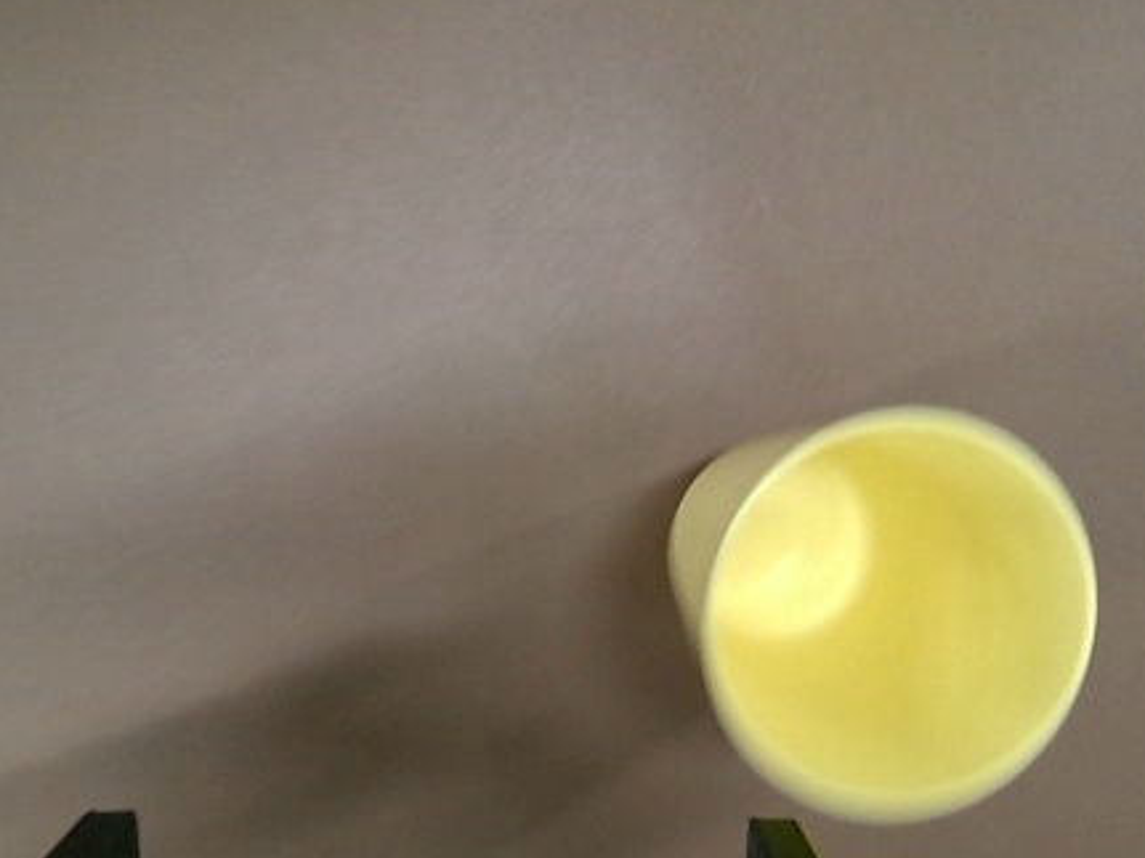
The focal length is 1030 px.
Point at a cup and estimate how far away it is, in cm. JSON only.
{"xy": [885, 567], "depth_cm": 26.5}
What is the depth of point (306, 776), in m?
0.271
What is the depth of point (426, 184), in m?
0.265
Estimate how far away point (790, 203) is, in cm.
27.4
